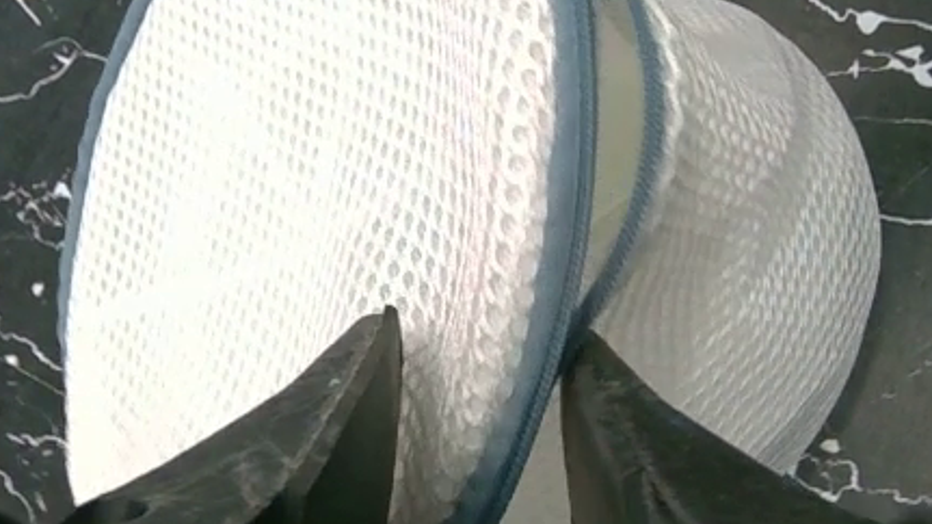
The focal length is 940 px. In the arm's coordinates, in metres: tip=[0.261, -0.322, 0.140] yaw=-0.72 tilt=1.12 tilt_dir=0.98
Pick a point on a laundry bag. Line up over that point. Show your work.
Laundry bag: at (433, 120)
Spot straight below the gripper: (477, 349)
Error right in the image ≈ -0.004 m
Error up in the image ≈ 0.035 m
Image right, in the arm's axes = (cos(yaw), sin(yaw)) = (cos(-0.72), sin(-0.72)) = (0.752, -0.659)
Image up, in the arm's axes = (-sin(yaw), cos(yaw)) = (0.659, 0.752)
Move = error right × image right + error up × image up = -0.004 × (0.752, -0.659) + 0.035 × (0.659, 0.752) = (0.020, 0.029) m
Goal = tip + move = (0.261, -0.322) + (0.020, 0.029) = (0.281, -0.293) m
Distance to move = √(0.020² + 0.029²) = 0.035 m
Lined up already (within 0.02 m)? 0.035 ≥ 0.02, so no
